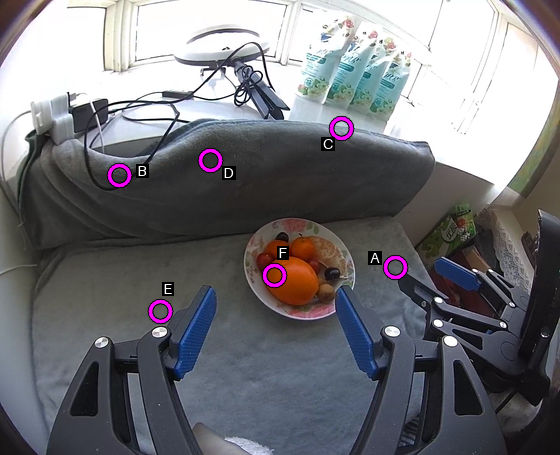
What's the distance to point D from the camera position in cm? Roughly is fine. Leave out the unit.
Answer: 23
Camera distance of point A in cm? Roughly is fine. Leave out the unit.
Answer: 39
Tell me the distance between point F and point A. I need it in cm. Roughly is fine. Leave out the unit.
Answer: 27
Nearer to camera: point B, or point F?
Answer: point B
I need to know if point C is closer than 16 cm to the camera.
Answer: no
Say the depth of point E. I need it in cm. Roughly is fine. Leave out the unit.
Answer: 27
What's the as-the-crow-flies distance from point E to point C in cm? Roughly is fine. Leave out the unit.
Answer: 38
